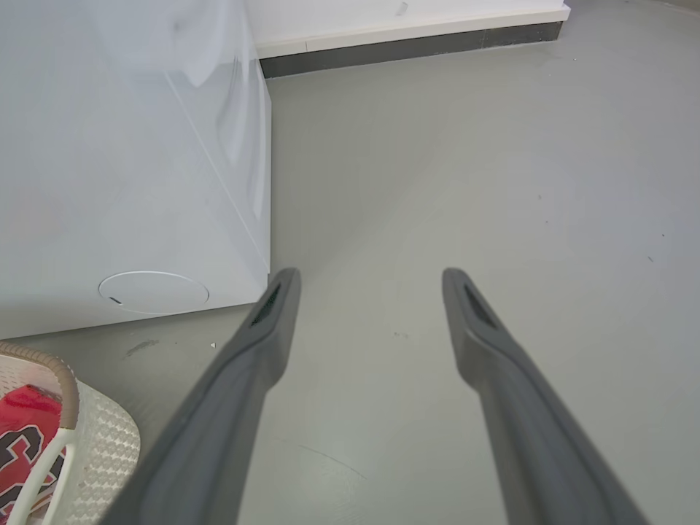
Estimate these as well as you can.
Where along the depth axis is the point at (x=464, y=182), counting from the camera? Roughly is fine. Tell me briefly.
Close to 24 in.
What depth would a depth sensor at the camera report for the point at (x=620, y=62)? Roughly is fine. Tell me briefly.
29 in or so.
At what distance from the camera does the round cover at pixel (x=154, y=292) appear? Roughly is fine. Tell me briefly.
Around 17 in.
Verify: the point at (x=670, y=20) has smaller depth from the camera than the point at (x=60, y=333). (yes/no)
no
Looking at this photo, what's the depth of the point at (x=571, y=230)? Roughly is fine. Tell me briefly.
21 in.
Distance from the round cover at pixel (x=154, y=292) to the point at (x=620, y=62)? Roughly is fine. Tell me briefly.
roughly 40 in
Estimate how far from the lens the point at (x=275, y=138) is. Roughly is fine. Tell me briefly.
Somewhere near 28 in.
